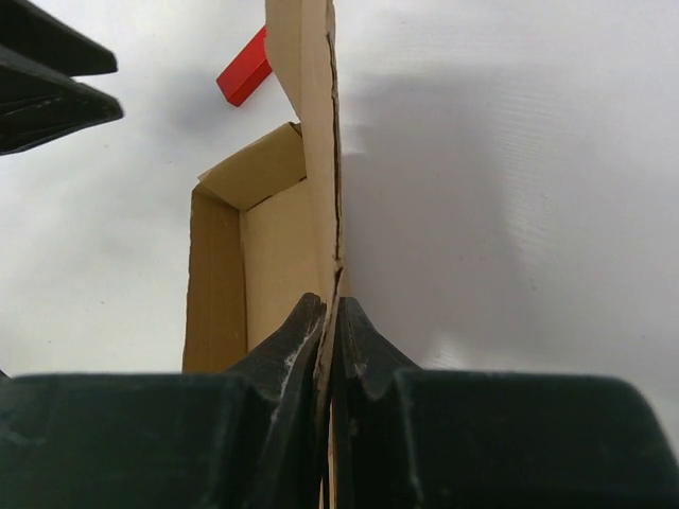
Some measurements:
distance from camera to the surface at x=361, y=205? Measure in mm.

301 mm

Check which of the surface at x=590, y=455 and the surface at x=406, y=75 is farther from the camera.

the surface at x=406, y=75

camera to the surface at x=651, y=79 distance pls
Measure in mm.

225 mm

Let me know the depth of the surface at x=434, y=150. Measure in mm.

279 mm

